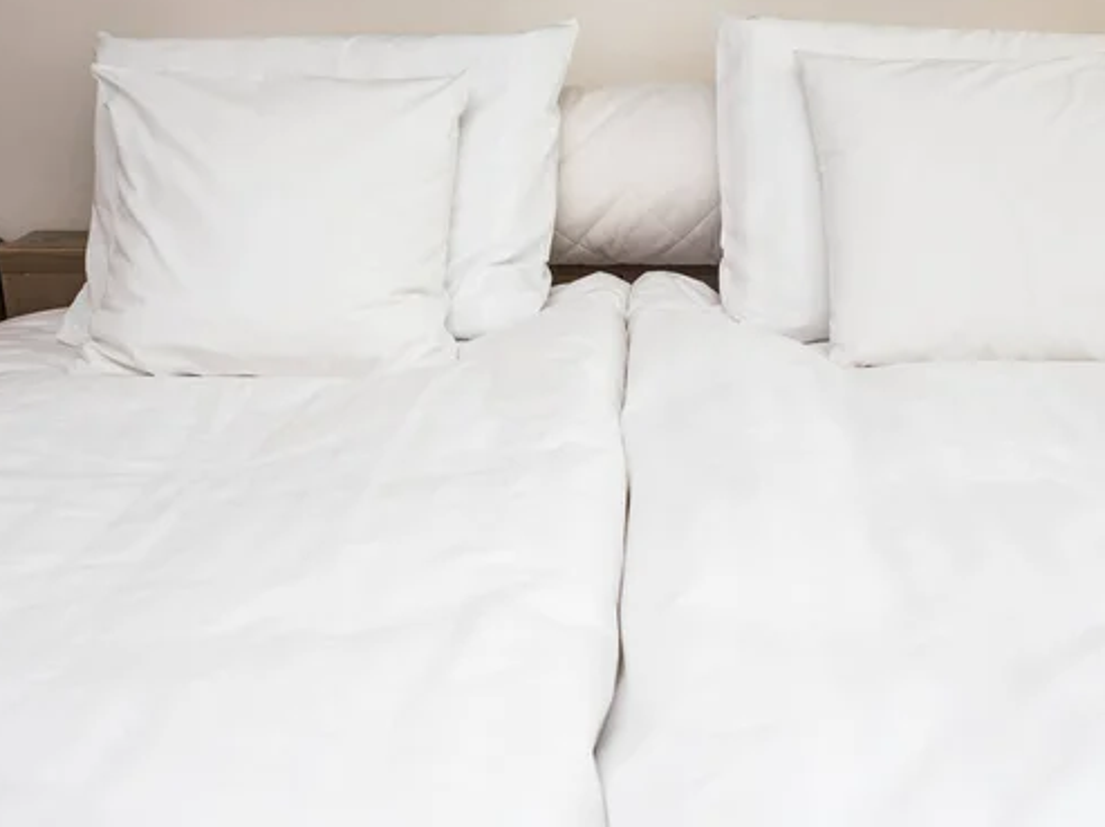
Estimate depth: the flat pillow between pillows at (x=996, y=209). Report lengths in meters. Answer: about 2.38 m
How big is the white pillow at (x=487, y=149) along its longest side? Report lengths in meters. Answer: about 0.66 m
